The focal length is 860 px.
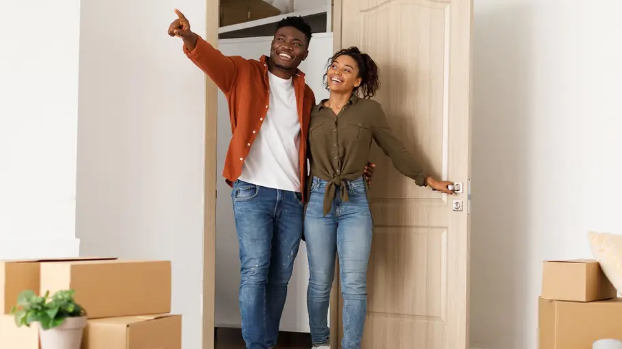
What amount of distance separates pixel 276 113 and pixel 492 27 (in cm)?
144

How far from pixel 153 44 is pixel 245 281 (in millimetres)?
1107

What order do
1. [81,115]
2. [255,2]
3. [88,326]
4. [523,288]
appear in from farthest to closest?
[255,2] > [523,288] > [81,115] > [88,326]

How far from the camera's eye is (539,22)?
4.31 meters

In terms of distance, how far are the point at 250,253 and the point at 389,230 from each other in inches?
31.5

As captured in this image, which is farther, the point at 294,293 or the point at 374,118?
the point at 294,293

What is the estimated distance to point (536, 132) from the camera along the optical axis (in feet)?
14.1

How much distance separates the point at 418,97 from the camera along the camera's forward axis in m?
4.06

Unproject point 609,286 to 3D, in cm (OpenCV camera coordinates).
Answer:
(118, 45, 342)

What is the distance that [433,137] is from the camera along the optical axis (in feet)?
13.1

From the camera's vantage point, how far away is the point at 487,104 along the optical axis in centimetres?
451

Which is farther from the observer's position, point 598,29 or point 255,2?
point 255,2

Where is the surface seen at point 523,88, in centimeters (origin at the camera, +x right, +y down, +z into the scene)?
(107, -44, 436)

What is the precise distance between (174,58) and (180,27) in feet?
1.76

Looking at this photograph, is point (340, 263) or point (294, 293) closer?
point (340, 263)

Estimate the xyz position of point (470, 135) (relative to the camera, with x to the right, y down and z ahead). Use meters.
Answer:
(0.73, -0.18, 3.94)

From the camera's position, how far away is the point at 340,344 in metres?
4.18

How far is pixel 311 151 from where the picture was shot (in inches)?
147

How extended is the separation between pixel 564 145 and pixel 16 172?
2.52 meters

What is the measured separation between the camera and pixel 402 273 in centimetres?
406

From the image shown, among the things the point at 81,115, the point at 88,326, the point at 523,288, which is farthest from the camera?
the point at 523,288

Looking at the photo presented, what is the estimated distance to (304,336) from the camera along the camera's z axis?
5048mm

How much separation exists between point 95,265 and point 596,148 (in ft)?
8.56
